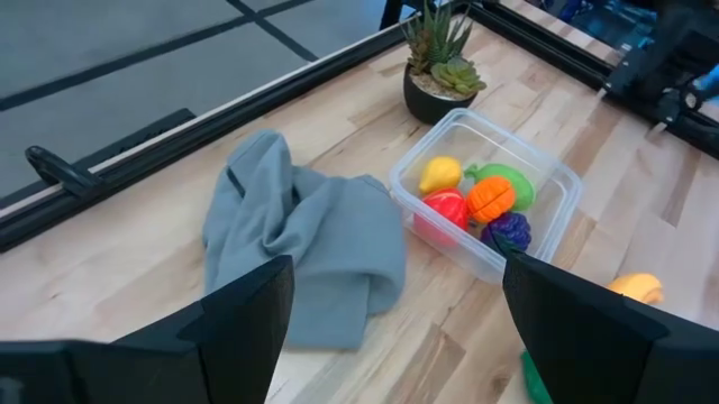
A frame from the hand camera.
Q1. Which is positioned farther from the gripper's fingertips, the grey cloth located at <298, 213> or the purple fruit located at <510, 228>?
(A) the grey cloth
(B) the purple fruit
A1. B

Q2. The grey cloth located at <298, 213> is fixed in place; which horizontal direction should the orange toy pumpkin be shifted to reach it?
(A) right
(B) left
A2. B

